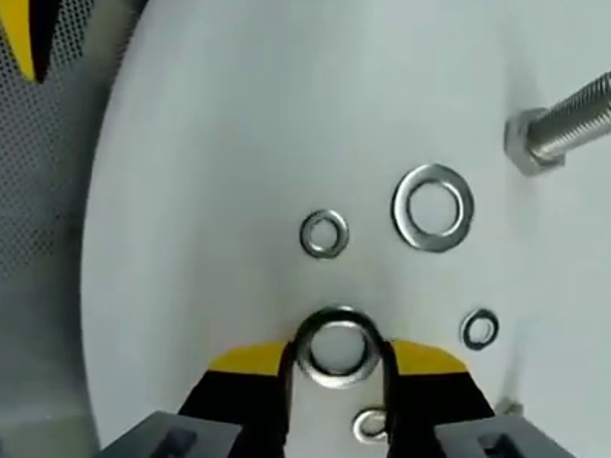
**Guess how far the surface at (584, 288) is from the lens. Use inches. Digits only.**
5

**Can you tell how far the surface at (271, 9) is from the camera? Use inches. Digits only.**
5

**Is the surface at (504, 158) in excess of 2.5 in from the lens? (Y/N)**
Y

**what is distance of the surface at (366, 441) to the camera
Use inches. Digits only.**
5

